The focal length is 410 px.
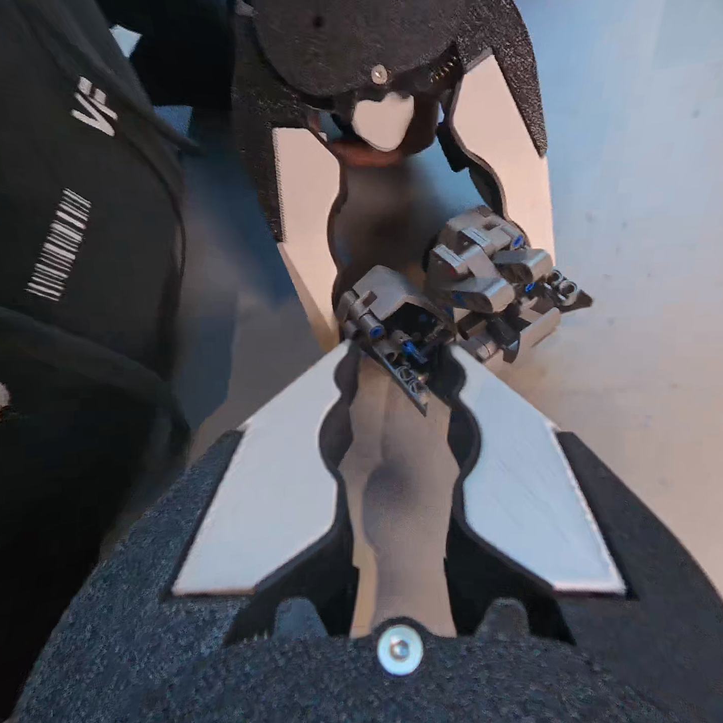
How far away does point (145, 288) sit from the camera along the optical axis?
207 mm

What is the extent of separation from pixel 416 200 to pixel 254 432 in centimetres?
19.0

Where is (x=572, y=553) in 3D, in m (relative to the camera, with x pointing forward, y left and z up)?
(0.062, -0.035, -0.032)

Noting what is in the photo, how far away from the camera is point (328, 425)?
0.319 ft

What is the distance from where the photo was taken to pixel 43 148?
0.187 metres

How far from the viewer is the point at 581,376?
0.178 m

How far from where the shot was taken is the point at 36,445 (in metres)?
0.162

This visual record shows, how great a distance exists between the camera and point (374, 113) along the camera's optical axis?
17.6 centimetres

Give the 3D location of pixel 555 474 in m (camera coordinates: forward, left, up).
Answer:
(0.077, -0.040, -0.023)

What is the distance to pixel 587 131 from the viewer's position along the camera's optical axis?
22.6cm

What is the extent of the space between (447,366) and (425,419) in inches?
2.68

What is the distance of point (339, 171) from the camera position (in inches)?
6.53

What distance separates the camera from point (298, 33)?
0.148m

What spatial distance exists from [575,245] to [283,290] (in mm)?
160

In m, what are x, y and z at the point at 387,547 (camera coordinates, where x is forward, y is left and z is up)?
(0.174, -0.013, -0.083)

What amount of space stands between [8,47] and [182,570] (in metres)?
0.220

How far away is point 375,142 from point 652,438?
17.7 cm

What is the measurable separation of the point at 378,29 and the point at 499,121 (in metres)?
0.052
